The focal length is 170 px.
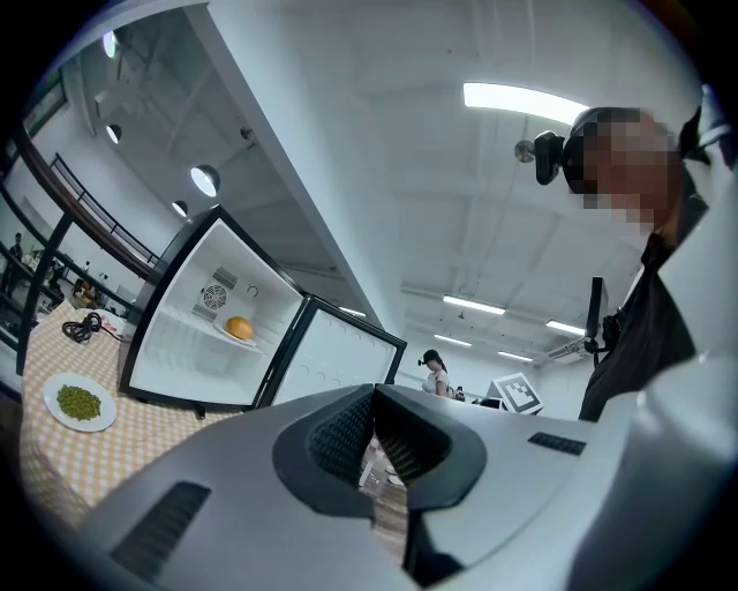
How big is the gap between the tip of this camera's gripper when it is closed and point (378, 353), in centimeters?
57.5

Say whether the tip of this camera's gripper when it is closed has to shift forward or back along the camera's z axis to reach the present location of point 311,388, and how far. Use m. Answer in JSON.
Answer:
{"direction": "forward", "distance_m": 0.425}

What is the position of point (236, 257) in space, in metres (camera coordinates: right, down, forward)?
(-0.422, -0.122, 0.455)

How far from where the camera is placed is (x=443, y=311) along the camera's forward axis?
4719 millimetres

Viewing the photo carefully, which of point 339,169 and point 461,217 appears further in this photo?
point 461,217

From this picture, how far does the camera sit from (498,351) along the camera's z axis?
5.210 m

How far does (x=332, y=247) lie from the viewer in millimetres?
1979

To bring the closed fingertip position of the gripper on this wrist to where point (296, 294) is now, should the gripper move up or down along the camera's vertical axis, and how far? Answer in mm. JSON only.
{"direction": "up", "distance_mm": 61}

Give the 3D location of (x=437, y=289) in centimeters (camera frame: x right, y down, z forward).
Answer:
(164.7, -20.3, 427.2)

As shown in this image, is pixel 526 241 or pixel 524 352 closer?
pixel 526 241

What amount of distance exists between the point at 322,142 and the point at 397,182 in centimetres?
145.9

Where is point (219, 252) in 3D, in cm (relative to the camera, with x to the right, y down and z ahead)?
(-49.8, -14.6, 45.0)

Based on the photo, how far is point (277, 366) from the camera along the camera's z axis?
0.513 metres

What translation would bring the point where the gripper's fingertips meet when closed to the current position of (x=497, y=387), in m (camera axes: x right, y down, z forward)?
(0.170, 0.076, 0.092)

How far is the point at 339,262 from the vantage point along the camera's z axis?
2.225 meters

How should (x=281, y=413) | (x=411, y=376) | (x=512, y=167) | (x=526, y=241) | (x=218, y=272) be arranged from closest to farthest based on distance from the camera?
(x=281, y=413)
(x=218, y=272)
(x=512, y=167)
(x=526, y=241)
(x=411, y=376)

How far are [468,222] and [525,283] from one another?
73.73 inches

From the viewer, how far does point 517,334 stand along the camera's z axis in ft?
14.109

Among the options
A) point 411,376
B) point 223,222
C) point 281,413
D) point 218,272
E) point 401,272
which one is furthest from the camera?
point 411,376

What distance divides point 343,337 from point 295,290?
240mm

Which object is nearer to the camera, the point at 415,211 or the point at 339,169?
the point at 339,169

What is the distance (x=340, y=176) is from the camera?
165.6 centimetres

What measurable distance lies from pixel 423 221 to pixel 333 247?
5.852 feet

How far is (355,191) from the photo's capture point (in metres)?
1.950

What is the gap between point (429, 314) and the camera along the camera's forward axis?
519.0 centimetres

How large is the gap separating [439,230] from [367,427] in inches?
129.39

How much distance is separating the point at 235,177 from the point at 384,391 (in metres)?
4.043
